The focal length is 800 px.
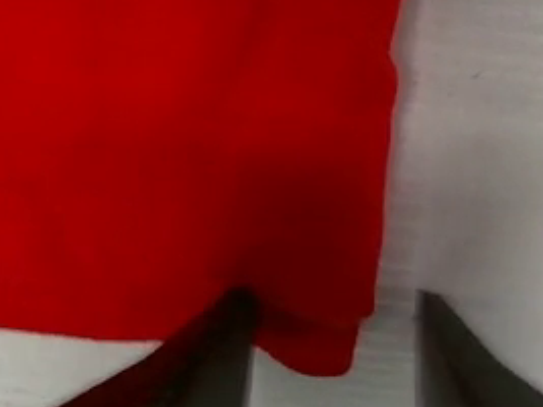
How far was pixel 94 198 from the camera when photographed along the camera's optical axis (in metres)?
0.146

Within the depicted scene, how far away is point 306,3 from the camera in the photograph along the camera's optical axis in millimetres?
123

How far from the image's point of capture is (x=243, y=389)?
137mm

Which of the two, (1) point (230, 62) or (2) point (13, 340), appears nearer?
(1) point (230, 62)

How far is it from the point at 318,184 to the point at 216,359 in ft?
0.122

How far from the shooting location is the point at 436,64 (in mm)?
125

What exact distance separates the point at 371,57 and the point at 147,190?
0.046 m

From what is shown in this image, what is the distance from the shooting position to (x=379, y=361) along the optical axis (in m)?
0.154

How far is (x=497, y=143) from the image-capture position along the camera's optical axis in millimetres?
129

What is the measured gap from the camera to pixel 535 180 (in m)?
0.131

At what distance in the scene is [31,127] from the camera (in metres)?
0.142

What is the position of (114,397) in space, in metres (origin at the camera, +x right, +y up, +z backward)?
(-0.018, -0.023, -0.095)

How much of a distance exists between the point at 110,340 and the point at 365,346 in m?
0.050

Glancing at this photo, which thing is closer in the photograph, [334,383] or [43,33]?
[43,33]

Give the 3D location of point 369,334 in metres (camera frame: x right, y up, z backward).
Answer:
(0.019, -0.025, -0.152)

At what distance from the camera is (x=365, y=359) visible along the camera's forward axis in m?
0.155

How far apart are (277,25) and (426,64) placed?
0.024 metres

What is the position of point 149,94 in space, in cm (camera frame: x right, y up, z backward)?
(-2.0, 1.8, -13.5)

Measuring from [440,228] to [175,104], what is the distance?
0.164 feet

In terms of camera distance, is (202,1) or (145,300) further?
(145,300)

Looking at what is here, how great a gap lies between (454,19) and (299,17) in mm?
24
